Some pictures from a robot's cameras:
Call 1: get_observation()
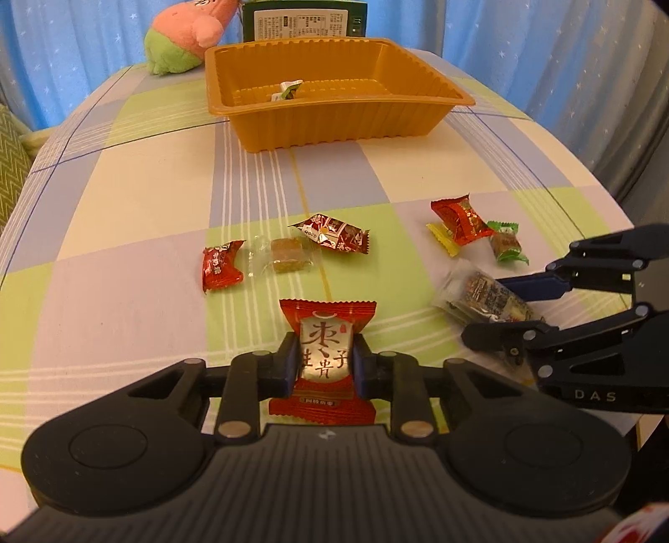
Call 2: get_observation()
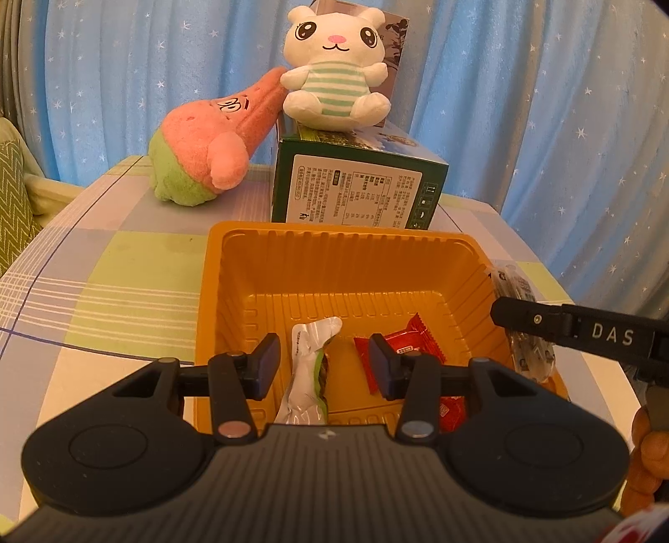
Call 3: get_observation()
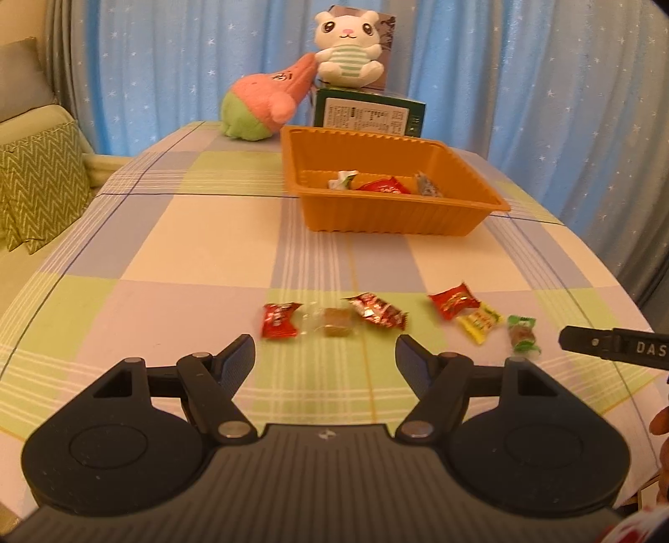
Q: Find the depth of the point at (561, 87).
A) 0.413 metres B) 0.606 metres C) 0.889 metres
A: B)
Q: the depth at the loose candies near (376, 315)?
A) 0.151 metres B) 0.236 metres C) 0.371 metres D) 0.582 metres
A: B)
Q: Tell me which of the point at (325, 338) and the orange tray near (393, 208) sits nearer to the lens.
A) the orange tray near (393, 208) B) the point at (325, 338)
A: B)
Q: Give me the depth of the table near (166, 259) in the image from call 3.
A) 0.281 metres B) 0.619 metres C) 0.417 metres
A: A)
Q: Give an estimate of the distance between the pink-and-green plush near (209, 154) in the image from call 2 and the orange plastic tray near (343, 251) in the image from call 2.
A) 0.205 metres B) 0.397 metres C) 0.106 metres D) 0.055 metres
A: A)
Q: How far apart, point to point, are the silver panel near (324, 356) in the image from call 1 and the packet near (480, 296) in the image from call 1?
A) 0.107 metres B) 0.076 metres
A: A)
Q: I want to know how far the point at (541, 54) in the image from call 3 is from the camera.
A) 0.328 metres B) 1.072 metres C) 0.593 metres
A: C)
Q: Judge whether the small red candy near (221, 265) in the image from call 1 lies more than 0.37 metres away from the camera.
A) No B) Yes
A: A)
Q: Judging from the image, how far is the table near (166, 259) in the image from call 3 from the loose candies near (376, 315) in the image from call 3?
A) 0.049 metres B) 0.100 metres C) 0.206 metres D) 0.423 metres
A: C)
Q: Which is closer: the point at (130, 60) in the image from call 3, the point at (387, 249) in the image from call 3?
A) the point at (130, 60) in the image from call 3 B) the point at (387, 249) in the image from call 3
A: B)
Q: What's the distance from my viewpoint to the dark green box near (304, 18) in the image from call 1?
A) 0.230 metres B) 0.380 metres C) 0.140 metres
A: B)
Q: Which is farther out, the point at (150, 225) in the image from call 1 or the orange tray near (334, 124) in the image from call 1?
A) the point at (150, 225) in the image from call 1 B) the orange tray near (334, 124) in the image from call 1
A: B)
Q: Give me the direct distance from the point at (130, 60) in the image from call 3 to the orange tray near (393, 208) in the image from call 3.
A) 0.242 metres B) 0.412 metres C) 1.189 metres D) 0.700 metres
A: C)
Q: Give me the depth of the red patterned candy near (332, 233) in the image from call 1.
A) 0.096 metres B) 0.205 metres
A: B)
